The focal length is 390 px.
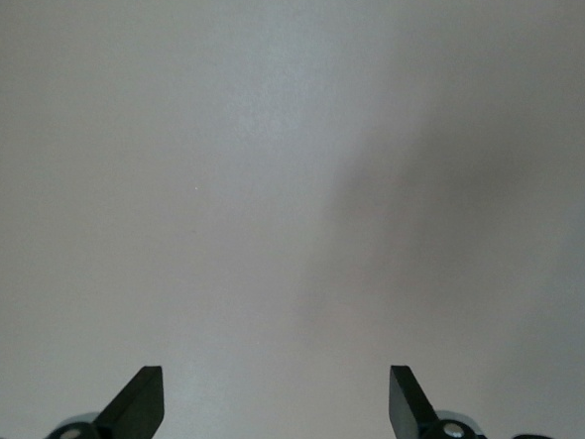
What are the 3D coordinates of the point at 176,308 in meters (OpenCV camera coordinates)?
(-0.132, 0.102, 0.439)

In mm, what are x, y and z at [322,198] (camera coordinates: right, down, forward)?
(30, -21, 386)

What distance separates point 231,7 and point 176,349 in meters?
0.370

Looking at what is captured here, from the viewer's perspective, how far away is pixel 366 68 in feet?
1.149

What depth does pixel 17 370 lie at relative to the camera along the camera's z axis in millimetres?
490

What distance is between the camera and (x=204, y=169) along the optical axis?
1.292 feet

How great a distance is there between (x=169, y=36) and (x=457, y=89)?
0.891ft

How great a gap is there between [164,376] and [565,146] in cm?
49.6

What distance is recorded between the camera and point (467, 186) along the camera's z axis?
365mm

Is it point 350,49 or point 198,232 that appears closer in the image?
point 350,49

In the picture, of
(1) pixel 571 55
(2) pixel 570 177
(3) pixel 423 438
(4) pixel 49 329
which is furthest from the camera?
(4) pixel 49 329

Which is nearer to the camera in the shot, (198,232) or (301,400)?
(198,232)

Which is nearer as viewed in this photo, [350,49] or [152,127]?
[350,49]

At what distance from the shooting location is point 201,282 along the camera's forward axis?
0.427 m

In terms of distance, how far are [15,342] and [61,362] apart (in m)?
0.062

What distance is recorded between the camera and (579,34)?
1.058 feet

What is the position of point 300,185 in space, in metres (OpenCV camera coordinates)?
(0.009, -0.033, 0.386)

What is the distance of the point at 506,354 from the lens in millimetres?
404

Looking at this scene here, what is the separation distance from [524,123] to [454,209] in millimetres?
98

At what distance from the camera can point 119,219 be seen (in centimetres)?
42.0

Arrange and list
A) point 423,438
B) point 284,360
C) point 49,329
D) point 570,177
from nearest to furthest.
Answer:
point 423,438, point 570,177, point 284,360, point 49,329

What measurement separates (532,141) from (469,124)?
0.060 meters

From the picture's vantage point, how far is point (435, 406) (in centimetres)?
43.0
